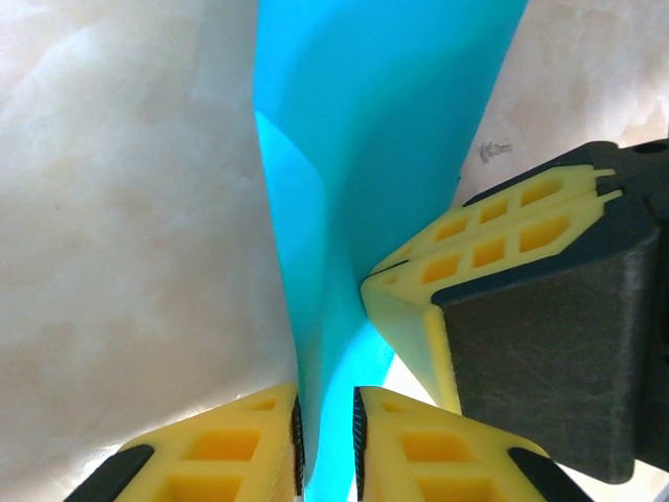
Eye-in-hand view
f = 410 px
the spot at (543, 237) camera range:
8 cm
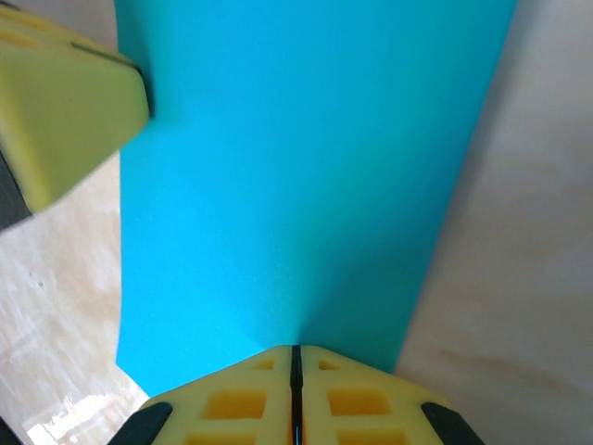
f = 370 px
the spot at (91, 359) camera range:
17 cm
